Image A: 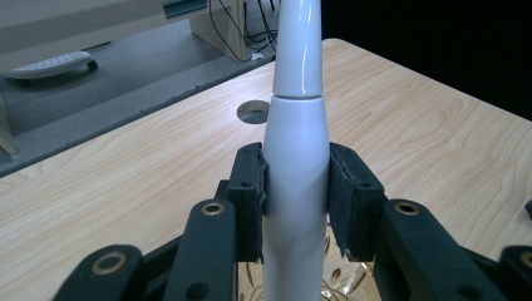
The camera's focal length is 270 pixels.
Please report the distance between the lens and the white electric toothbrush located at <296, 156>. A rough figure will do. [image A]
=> roughly 89 mm
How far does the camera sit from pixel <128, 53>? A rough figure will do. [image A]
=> roughly 1725 mm
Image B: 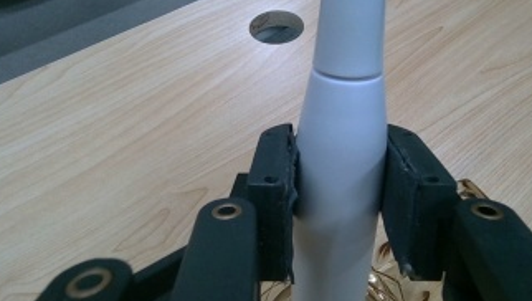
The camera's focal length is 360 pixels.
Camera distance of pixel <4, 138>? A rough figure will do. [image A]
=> roughly 1109 mm
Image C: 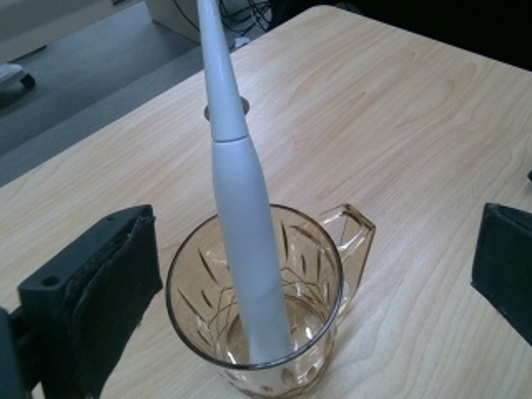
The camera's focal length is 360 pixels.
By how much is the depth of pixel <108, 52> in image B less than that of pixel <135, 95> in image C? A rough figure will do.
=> 1177 mm
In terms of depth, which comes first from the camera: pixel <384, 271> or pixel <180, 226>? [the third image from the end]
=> pixel <384, 271>
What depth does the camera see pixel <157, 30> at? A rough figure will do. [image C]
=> roughly 1826 mm
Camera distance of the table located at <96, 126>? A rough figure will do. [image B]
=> roughly 271 mm
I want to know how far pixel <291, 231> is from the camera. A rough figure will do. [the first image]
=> roughly 95 mm
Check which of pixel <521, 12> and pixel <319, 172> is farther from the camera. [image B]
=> pixel <521, 12>
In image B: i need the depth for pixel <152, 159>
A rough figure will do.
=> roughly 249 mm
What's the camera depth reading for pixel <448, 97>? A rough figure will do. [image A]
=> roughly 371 mm
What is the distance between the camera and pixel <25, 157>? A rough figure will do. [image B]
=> roughly 259 mm
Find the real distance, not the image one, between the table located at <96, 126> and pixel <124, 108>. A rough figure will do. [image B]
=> roughly 23 mm
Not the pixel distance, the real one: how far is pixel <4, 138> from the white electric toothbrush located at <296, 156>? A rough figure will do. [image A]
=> roughly 1489 mm
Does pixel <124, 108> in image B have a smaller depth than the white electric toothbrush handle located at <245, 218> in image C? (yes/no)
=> no
